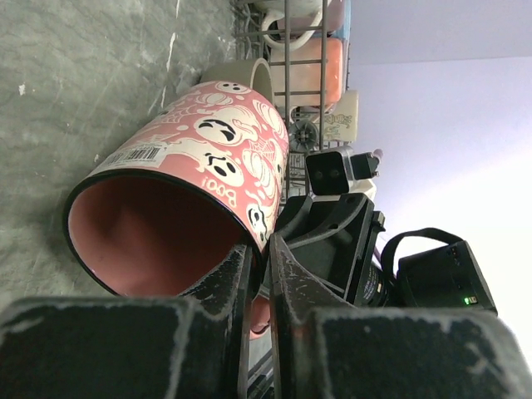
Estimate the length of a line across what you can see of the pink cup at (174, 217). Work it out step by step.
True size ≈ 13.0 cm
Opposite edges: (99, 281), (284, 126)
Apparent size = √((284 - 99)² + (281 - 126)²) = 241 px
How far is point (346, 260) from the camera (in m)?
0.228
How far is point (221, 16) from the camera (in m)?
0.306
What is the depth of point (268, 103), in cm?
19.5
